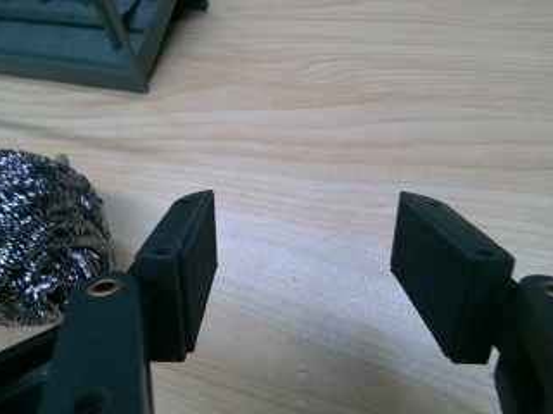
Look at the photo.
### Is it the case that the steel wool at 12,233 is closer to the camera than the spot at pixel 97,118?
Yes.

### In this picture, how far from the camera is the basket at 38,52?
Approximately 221 mm.

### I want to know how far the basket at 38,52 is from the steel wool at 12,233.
Approximately 165 mm.

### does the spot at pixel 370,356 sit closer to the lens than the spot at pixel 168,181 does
Yes.

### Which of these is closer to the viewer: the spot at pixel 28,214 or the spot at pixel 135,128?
The spot at pixel 28,214.

